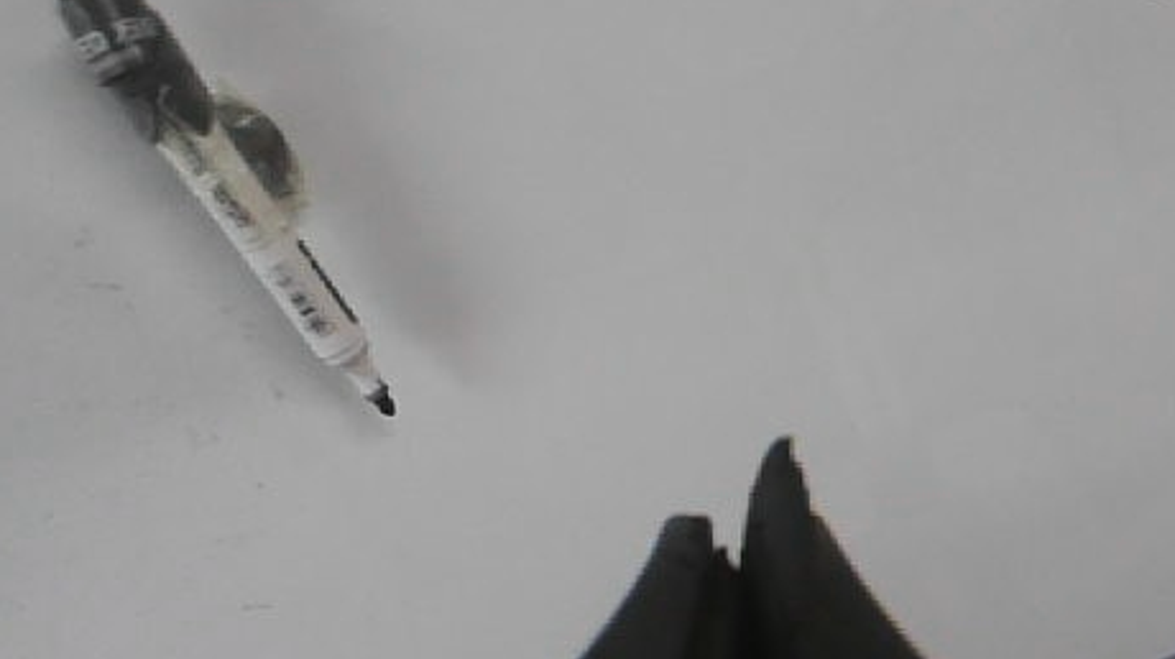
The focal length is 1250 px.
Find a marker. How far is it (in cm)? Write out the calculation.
Location: (223, 146)
Edges: (213, 213), (289, 153)
Size in pixels = √((289 − 213)² + (213 − 153)²) = 97 px
Actual size ≈ 2.7 cm
Depth = focal length × actual size ÷ size in pixels = 1250 × 2.7 ÷ 97 = 34.8 cm
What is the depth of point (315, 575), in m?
0.391
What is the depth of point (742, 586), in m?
0.120
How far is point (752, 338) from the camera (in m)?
0.409
